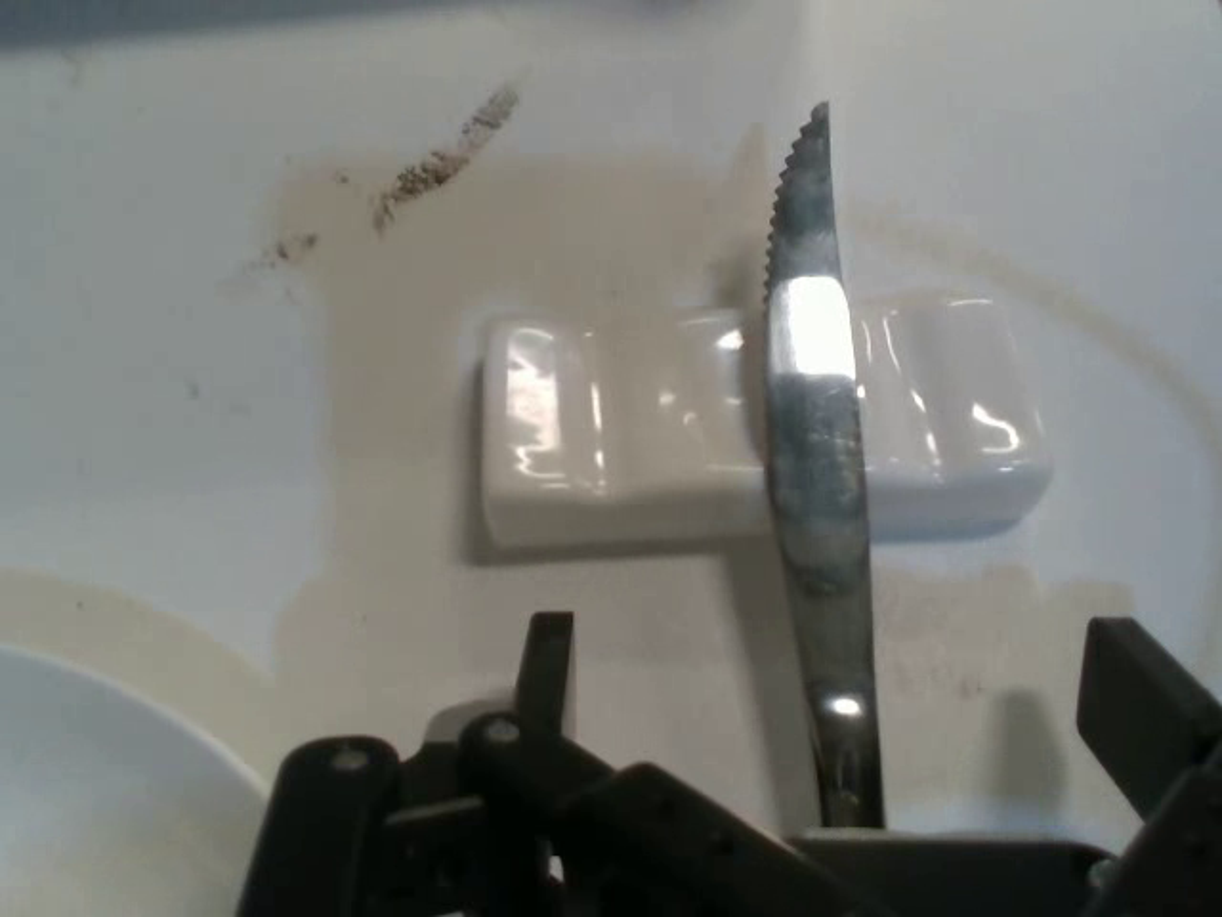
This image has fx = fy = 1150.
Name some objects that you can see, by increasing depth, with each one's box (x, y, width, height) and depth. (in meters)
white bowl: [0, 648, 263, 269]; 0.188 m
silver table knife: [766, 103, 118, 724]; 0.204 m

